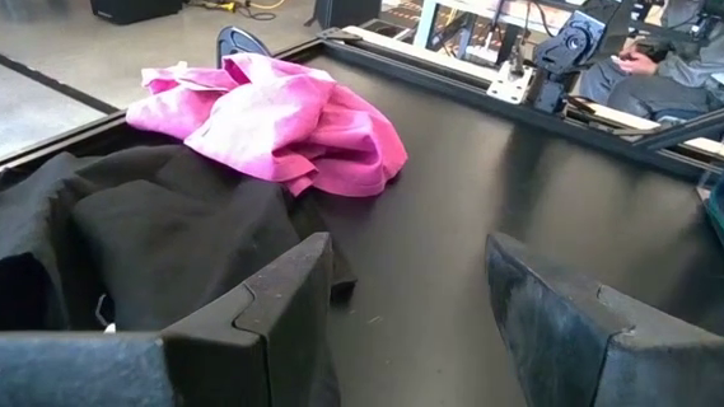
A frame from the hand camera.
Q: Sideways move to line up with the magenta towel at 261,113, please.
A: Left 0.107 m
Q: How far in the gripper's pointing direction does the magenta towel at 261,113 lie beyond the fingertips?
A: 0.247 m
